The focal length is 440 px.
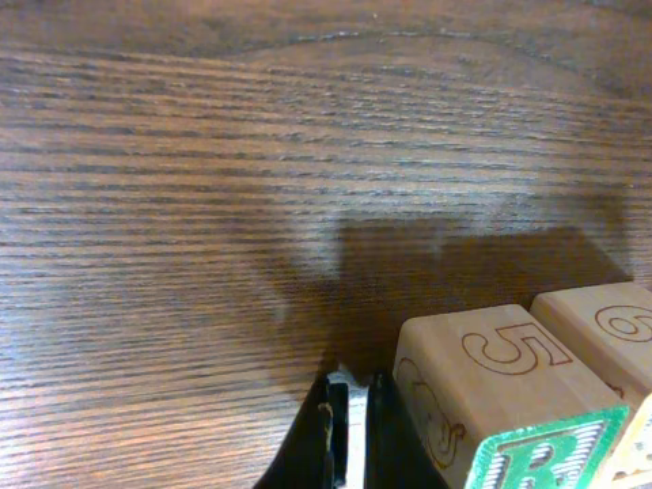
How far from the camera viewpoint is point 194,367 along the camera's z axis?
8.5 cm

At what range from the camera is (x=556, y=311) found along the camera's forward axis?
3.74 inches

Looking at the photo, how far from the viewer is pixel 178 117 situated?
64 millimetres

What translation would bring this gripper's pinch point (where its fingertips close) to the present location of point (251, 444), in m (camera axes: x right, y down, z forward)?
(-0.019, 0.011, 0.004)

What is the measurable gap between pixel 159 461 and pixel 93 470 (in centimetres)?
1.3

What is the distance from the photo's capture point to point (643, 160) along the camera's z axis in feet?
0.29

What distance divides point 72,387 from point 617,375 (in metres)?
0.10

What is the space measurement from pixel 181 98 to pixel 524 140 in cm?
5.9

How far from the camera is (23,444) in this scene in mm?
83

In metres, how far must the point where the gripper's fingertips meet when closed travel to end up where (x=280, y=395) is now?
0.01

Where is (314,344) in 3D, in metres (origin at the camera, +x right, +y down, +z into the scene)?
(-0.002, 0.020, 0.090)

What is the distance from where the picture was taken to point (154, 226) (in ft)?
0.23

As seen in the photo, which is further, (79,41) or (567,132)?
(567,132)

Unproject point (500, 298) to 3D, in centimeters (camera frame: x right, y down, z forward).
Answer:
(3.9, 1.2, 9.7)

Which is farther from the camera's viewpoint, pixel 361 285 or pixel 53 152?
pixel 361 285

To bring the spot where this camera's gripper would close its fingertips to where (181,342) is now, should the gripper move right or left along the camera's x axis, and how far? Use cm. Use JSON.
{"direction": "left", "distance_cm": 2.9}

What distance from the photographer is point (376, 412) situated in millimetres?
78

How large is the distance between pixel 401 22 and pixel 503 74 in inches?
0.81

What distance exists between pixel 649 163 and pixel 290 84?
0.255 ft

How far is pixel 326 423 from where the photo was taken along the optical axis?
76 millimetres

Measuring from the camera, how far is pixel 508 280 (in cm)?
9.5

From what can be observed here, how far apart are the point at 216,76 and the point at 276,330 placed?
0.154ft

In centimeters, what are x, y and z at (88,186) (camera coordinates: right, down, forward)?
(-3.4, -0.8, 6.5)
